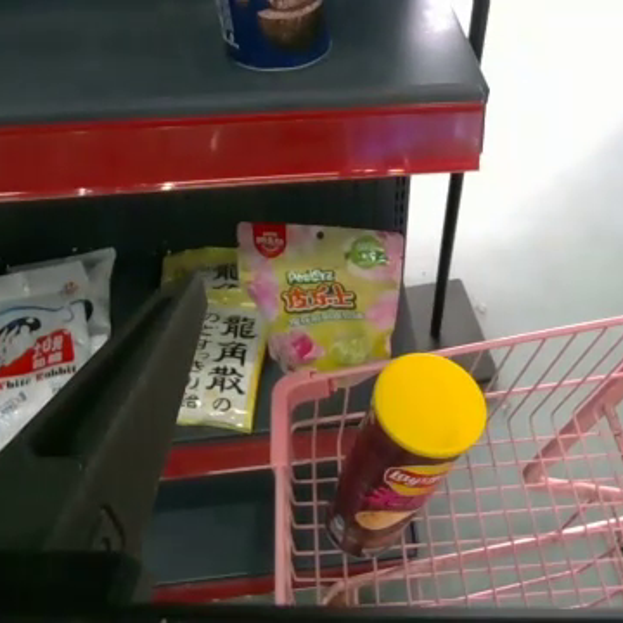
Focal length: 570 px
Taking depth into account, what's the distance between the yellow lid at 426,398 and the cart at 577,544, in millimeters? Roughly 853 millimeters.
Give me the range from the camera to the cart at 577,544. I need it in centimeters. Roughly 102.2 centimeters.
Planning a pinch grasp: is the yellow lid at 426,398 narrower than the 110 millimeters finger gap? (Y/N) Y.
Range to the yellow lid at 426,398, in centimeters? Roughly 32.9 centimeters.
